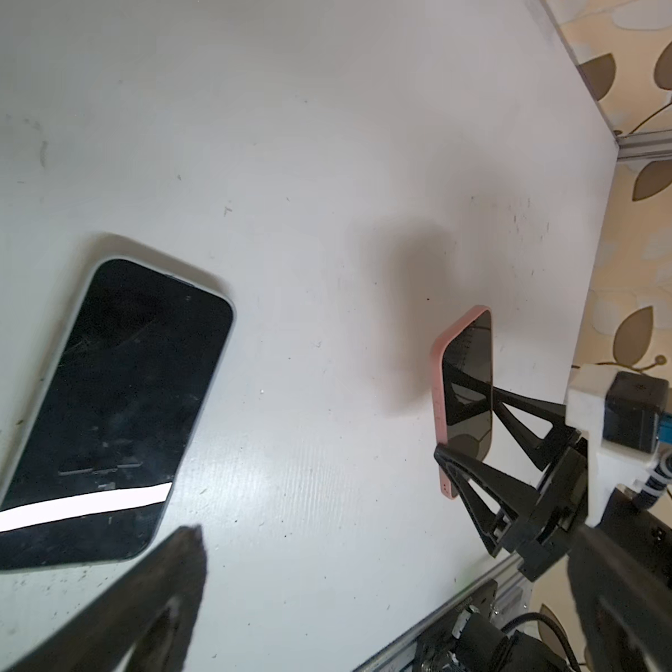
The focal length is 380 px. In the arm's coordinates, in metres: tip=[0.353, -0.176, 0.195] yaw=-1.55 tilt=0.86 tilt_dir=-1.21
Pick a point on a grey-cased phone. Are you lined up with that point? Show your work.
Grey-cased phone: pixel (107, 413)
Going straight down, the gripper lands at: (163, 387)
Offset right in the picture ≈ -0.026 m
Offset up in the picture ≈ -0.007 m
Picture right, in the arm's axes = (cos(yaw), sin(yaw)) = (cos(-1.55), sin(-1.55)) = (0.021, -1.000)
Picture up, in the arm's axes = (-sin(yaw), cos(yaw)) = (1.000, 0.021)
Move = offset right · picture right + offset up · picture up = -0.026 · (0.021, -1.000) + (-0.007) · (1.000, 0.021) = (-0.008, 0.026) m
New position = tip + move = (0.353, -0.176) + (-0.008, 0.026) = (0.345, -0.150) m
Length of the move = √((-0.008)² + 0.026²) = 0.027 m
Lined up (within 0.02 m)? 0.027 ≥ 0.02, so no
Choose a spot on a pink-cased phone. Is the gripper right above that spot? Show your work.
Pink-cased phone: pixel (469, 359)
Going straight down, the gripper lands at: (163, 387)
Offset right in the picture ≈ 0.188 m
Offset up in the picture ≈ -0.011 m (measured parallel to the ground, though from here the point appears above the landing spot)
Picture right, in the arm's axes = (cos(yaw), sin(yaw)) = (cos(-1.55), sin(-1.55)) = (0.021, -1.000)
Picture up, in the arm's axes = (-sin(yaw), cos(yaw)) = (1.000, 0.021)
Move = offset right · picture right + offset up · picture up = 0.188 · (0.021, -1.000) + (-0.011) · (1.000, 0.021) = (-0.007, -0.188) m
New position = tip + move = (0.353, -0.176) + (-0.007, -0.188) = (0.346, -0.364) m
Length of the move = √((-0.007)² + (-0.188)²) = 0.188 m
Lined up (within 0.02 m)? 0.188 ≥ 0.02, so no
